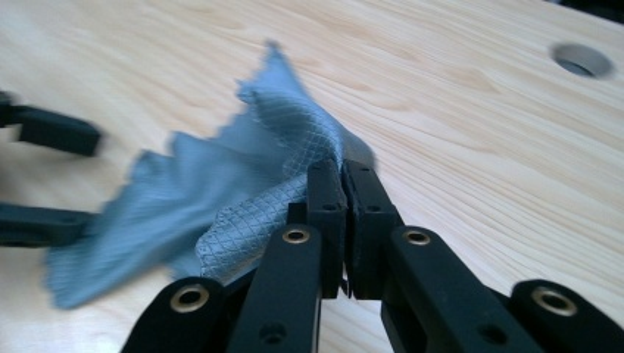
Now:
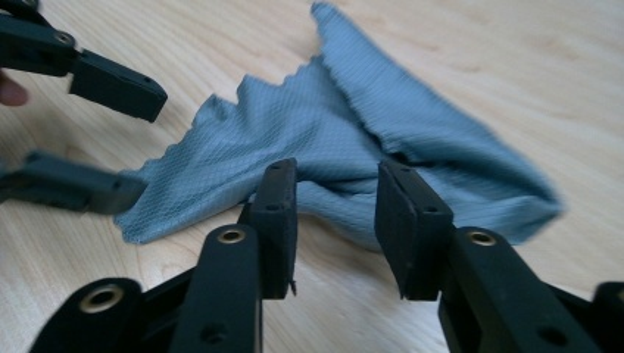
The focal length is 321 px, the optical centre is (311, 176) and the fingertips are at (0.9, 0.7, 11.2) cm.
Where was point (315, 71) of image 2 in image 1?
[250, 119]
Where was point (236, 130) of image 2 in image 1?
[167, 186]
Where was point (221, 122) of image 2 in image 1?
[152, 178]
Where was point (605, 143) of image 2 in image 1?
[520, 175]
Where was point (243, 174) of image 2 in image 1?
[169, 232]
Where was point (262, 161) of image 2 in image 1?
[189, 221]
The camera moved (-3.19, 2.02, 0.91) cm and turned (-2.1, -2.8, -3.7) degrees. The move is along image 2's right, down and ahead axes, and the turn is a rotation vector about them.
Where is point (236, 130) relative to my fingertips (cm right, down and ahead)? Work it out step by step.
Same point in image 1: (167, 186)
Lens distortion: small
Corrected for the turn = (167, 186) rotated by (2.1, 2.8, 3.7) degrees = (185, 166)
Disparity in x = 185 - 236 = -51 px
Pixels from centre = 185 - 311 = -126 px
Depth = (focal length · move right - pixels from centre · move ahead) / disparity = (321 · (-3.19) - (-126) · 0.91) / (-51) = (-1023.99 - (-114.66)) / (-51) = -909.33 / (-51) = 17.8 cm
Right of the camera = (x - centre x) · depth / focal length = (236 - 311) · 17.8 / 321 = -4.2 cm
Down from the camera = (y - centre y) · depth / focal length = (130 - 176) · 17.8 / 321 = -2.6 cm
From the fingertips = (right, down, depth) - fingertips = (-4.2, -2.6, 17.8) - (0.9, 0.7, 11.2) = (-5.1, -3.3, 6.6) cm
If I closed now, would that point be between the fingertips? no
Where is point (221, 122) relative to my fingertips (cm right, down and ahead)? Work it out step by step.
Same point in image 1: (152, 178)
Lens distortion: small
Corrected for the turn = (152, 178) rotated by (2.1, 2.8, 3.7) degrees = (172, 157)
Disparity in x = 172 - 221 = -49 px
Pixels from centre = 172 - 311 = -139 px
Depth = (focal length · move right - pixels from centre · move ahead) / disparity = (321 · (-3.19) - (-139) · 0.91) / (-49) = (-1023.99 - (-126.49)) / (-49) = -897.5 / (-49) = 18.3 cm
Right of the camera = (x - centre x) · depth / focal length = (221 - 311) · 18.3 / 321 = -5.1 cm
Down from the camera = (y - centre y) · depth / focal length = (122 - 176) · 18.3 / 321 = -3.1 cm
From the fingertips = (right, down, depth) - fingertips = (-5.1, -3.1, 18.3) - (0.9, 0.7, 11.2) = (-6.0, -3.8, 7.1) cm
If I closed now, would that point be between the fingertips? no
